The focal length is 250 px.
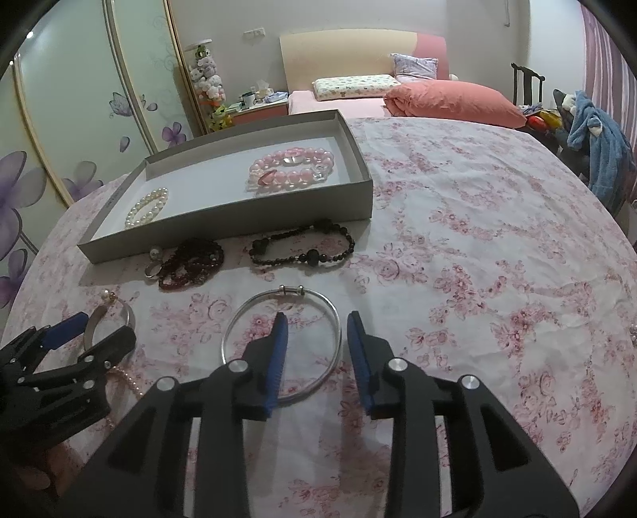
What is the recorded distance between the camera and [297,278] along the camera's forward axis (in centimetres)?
16.1

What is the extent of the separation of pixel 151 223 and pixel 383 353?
7.77 inches

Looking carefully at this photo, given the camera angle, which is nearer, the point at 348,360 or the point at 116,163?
the point at 348,360

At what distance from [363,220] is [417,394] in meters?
0.15

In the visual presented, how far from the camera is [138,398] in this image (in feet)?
0.36

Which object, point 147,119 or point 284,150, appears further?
point 147,119

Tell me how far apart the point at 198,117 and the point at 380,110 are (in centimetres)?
163.4

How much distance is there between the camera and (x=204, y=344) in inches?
5.32

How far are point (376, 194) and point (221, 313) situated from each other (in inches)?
6.29

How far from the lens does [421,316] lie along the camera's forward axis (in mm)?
130

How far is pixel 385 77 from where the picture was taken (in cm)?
150.9

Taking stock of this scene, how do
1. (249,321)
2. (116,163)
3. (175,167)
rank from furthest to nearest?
(116,163) > (175,167) > (249,321)

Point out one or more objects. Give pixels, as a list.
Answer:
- bangle [340,337]

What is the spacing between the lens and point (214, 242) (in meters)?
0.18

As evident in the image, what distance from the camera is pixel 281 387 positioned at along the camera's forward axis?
115 millimetres

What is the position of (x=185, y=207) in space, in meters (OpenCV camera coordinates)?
(-0.146, -0.059, 0.240)

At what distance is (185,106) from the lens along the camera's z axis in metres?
1.58

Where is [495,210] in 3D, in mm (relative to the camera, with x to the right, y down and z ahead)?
(165, -46, 180)
